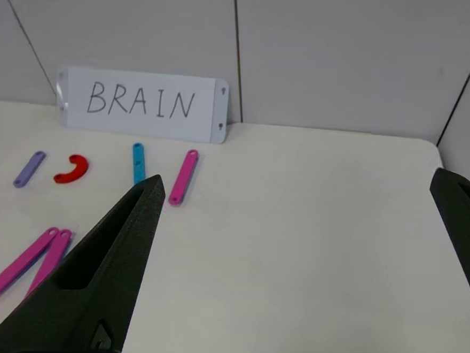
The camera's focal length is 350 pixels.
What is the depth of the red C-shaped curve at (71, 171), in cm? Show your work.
True size ≈ 6.1 cm
Edge pixels: (63, 183), (83, 156)
Size in pixels = √((83 − 63)² + (183 − 156)²) = 34 px
Distance = focal length × true size ÷ size in pixels = 350 × 6.1 ÷ 34 = 62.8 cm
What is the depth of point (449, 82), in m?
0.593
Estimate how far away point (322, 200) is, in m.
0.574
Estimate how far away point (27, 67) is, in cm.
68.4
